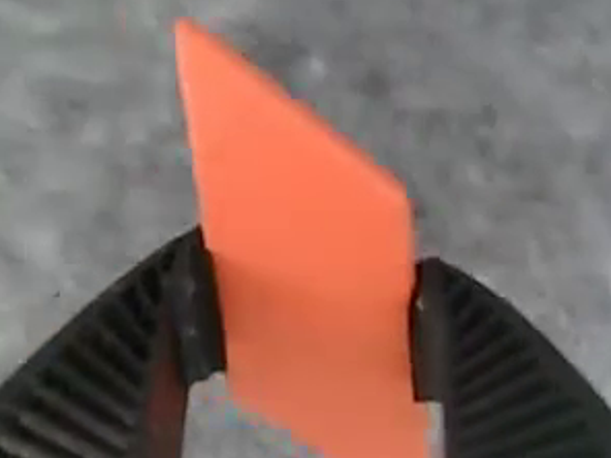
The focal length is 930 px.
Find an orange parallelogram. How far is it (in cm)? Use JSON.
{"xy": [308, 230], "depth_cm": 12.2}
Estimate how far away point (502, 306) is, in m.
0.116
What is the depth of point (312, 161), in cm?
11.9
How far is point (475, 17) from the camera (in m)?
0.136
